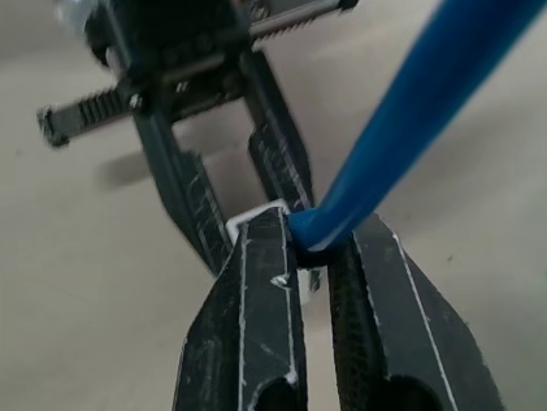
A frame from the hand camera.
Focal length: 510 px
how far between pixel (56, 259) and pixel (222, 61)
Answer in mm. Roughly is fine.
90
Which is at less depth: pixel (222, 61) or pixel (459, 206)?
pixel (222, 61)
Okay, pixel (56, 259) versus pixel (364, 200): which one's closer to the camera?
pixel (364, 200)
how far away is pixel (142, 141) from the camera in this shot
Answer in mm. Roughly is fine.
147
